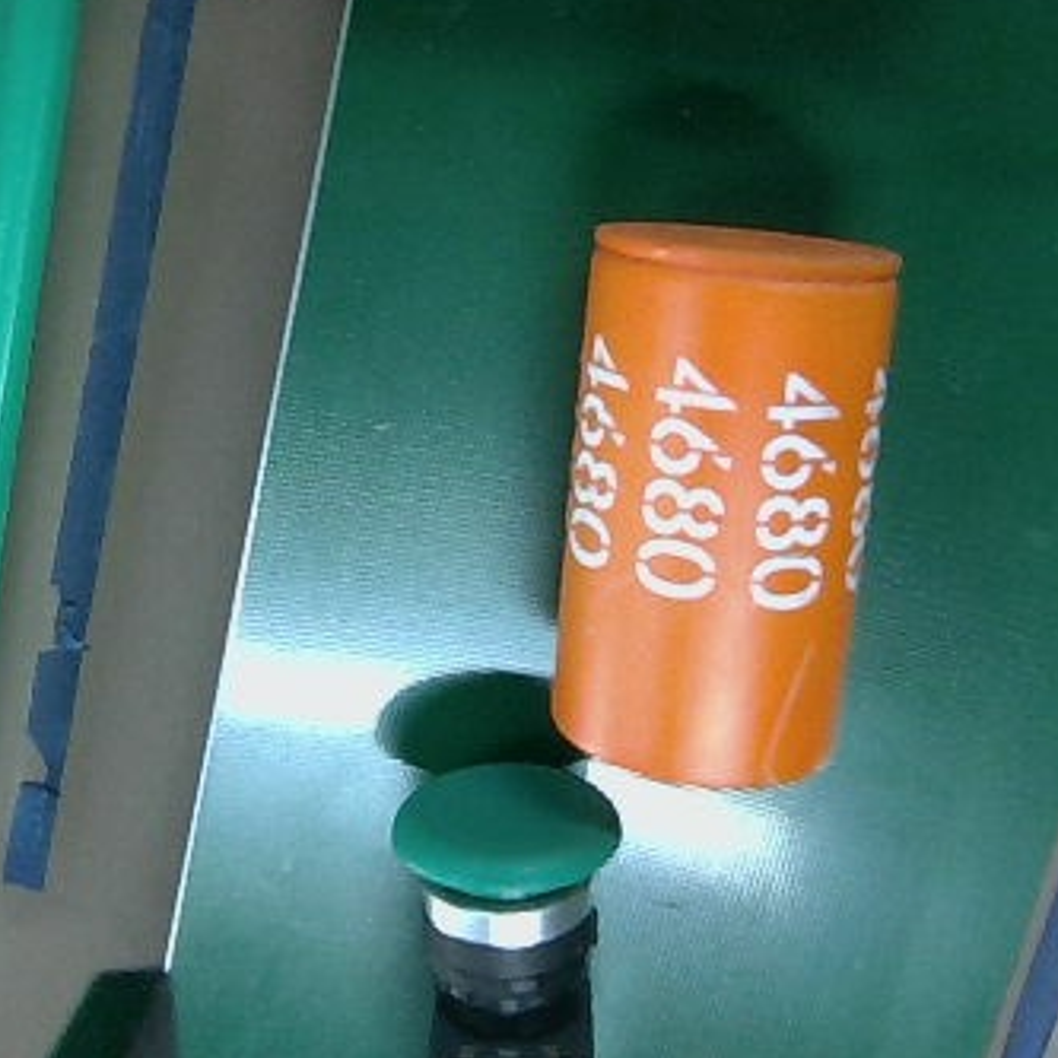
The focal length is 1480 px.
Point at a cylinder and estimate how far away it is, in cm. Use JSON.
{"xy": [722, 509], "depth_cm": 20.8}
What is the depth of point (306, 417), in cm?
24.9
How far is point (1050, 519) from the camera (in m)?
0.244
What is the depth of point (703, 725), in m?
0.215
